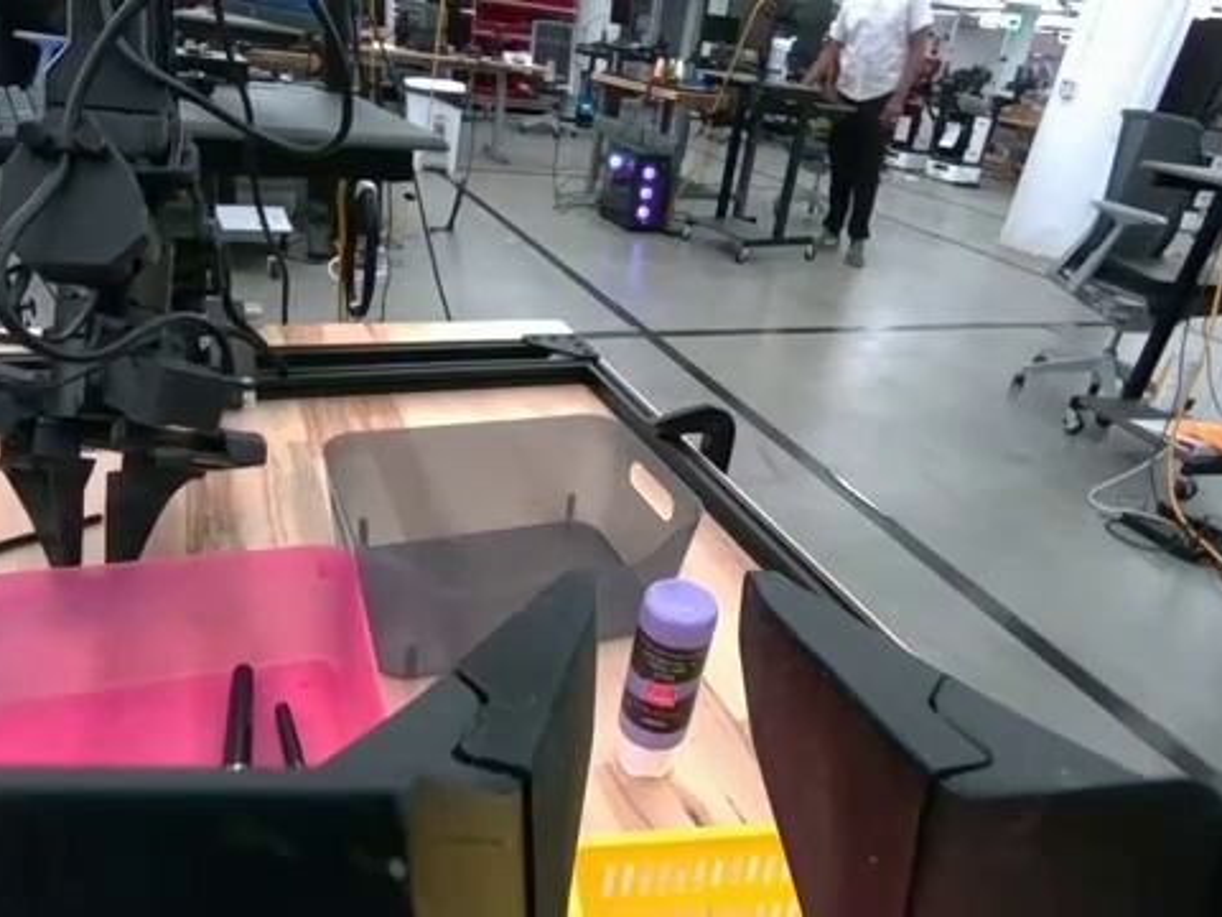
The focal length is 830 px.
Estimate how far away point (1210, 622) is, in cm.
221.5
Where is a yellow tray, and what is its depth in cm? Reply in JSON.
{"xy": [709, 869], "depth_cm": 31.0}
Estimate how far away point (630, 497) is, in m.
0.548
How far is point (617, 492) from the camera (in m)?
0.560
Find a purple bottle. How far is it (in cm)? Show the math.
Pixel: (681, 607)
Endpoints: (629, 670), (698, 687)
Span in the image = √((698 − 629)² + (687 − 670)²) = 71 px
True span ≈ 3.1 cm
Distance = focal length × true span / span in the image = 830 × 3.1 / 71 = 36.2 cm
